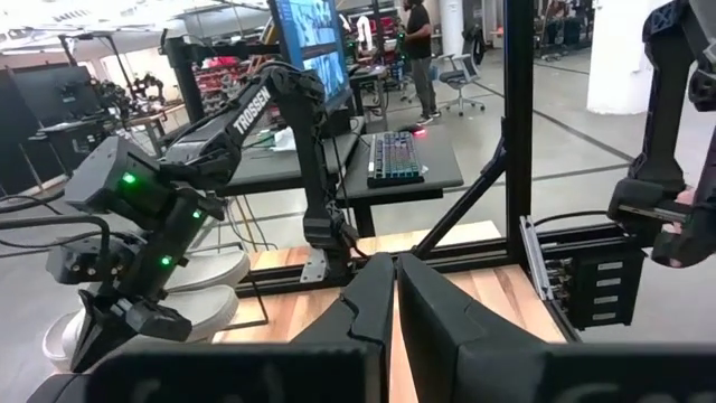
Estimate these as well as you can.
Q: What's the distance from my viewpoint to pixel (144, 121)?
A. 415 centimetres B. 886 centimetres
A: A. 415 centimetres
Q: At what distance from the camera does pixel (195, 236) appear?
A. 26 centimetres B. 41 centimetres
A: B. 41 centimetres
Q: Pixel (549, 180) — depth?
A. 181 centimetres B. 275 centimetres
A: B. 275 centimetres
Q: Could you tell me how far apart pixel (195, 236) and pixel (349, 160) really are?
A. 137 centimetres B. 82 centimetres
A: B. 82 centimetres
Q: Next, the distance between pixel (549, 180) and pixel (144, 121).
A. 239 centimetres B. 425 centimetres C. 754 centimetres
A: B. 425 centimetres
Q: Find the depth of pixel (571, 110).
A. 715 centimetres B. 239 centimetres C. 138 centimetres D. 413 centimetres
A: D. 413 centimetres
